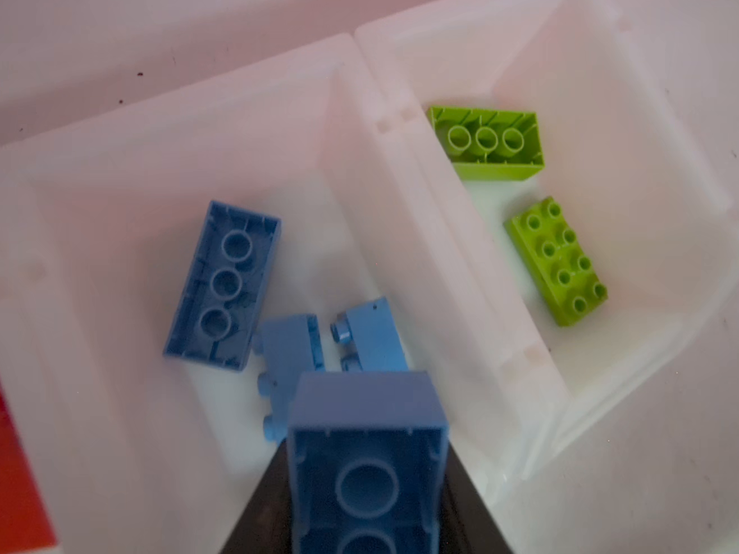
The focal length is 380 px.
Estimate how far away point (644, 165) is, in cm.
17.3
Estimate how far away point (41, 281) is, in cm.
10.3
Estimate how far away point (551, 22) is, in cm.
18.4
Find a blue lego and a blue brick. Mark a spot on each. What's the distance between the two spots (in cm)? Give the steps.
Blue lego: pixel (219, 308), depth: about 15.9 cm
Blue brick: pixel (286, 339), depth: about 15.2 cm
Offset across the image: about 3.1 cm
Depth offset = 15.9 - 15.2 = 0.7 cm
Total distance = sqrt(offset across the image^2 + depth offset^2) = sqrt(3.1^2 + 0.7^2) = 3.2 cm
